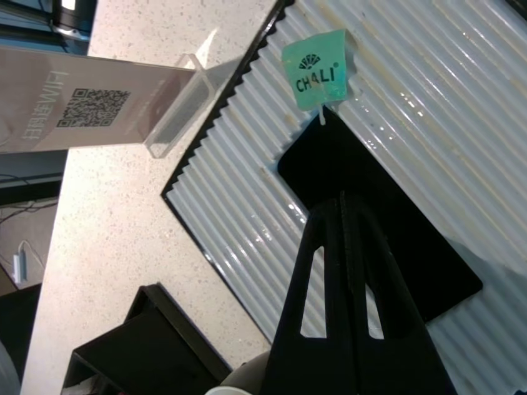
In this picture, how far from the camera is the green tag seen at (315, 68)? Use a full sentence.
Along the camera's viewing axis, the green tag seen at (315, 68) is 0.118 meters out.

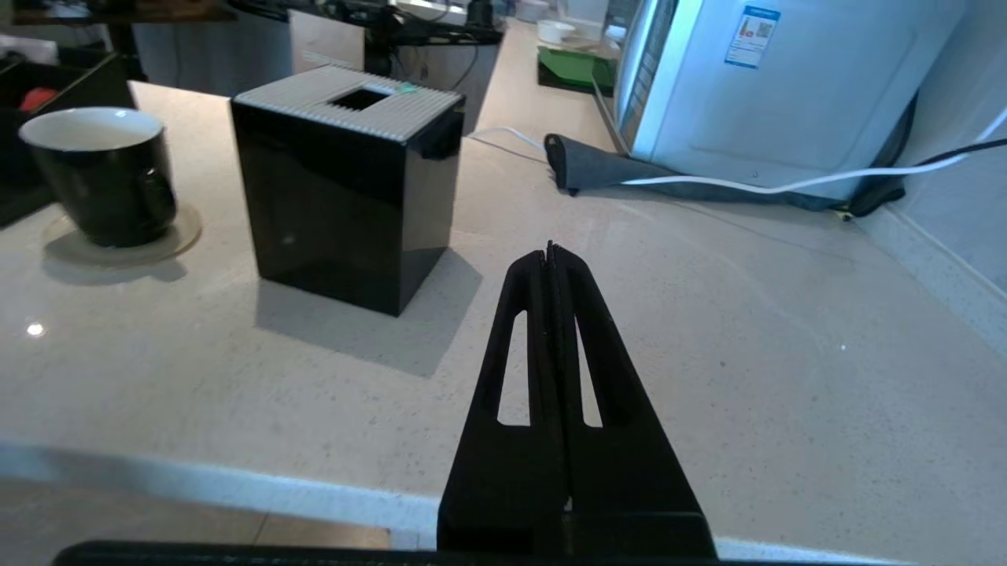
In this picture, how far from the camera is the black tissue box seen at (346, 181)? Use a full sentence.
Along the camera's viewing axis, the black tissue box seen at (346, 181) is 0.353 meters out.

